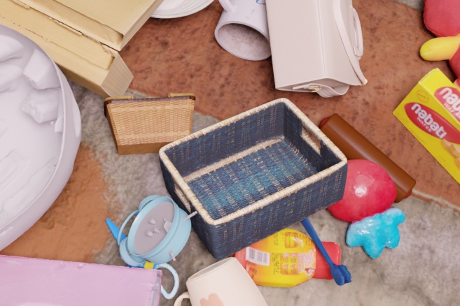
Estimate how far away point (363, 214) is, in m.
0.799
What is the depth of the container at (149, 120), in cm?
81.1
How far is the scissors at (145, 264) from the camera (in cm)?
77.2
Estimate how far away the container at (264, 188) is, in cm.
78.0
